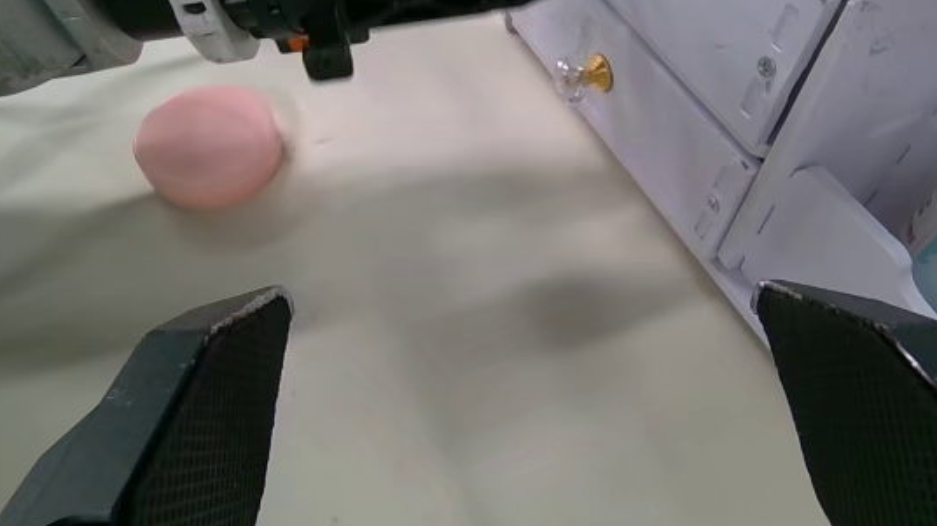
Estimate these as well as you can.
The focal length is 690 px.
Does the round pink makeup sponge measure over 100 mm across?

No.

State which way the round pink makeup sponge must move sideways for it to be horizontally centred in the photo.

Right.

